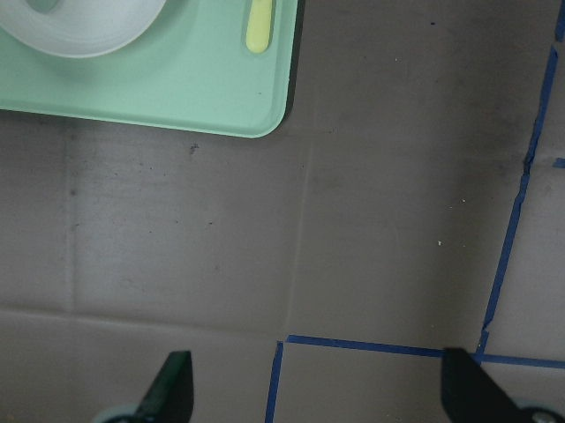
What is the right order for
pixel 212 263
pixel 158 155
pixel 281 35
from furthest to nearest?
pixel 212 263 > pixel 158 155 > pixel 281 35

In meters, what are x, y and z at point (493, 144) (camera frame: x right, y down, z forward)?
(0.216, -0.068, 0.430)

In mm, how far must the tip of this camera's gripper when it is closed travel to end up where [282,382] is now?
366

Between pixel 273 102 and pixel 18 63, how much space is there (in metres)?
0.26

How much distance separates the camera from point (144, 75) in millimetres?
409

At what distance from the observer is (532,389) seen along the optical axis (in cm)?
50.0

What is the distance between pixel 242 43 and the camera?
0.40 metres

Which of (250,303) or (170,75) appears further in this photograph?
(250,303)

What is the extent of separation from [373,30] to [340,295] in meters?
0.28

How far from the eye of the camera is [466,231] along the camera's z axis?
0.45 metres

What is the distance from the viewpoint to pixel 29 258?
454 mm

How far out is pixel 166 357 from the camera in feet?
1.59

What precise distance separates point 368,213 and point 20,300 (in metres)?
0.41

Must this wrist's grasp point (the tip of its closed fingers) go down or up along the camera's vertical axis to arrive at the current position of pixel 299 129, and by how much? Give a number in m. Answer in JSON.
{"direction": "up", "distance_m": 0.143}

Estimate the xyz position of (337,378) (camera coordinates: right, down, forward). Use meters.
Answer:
(0.060, 0.205, 0.492)

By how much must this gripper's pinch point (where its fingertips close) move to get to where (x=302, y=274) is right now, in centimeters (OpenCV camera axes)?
(0.5, 1.4, 30.1)

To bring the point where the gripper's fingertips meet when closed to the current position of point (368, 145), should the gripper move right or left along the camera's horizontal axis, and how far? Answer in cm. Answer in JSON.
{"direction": "right", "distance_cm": 7.4}

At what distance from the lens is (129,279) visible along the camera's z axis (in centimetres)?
46.1

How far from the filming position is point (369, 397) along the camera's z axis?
499 millimetres

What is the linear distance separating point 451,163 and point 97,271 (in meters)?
0.41

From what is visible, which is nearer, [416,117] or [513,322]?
[416,117]

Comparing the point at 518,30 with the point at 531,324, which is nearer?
the point at 518,30

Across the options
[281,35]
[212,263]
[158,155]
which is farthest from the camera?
[212,263]

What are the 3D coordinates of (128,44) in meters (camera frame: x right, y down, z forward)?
(-0.158, -0.163, 0.402)

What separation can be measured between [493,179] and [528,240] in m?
0.08

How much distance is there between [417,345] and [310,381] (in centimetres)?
13.4

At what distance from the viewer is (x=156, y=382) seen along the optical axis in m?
0.12
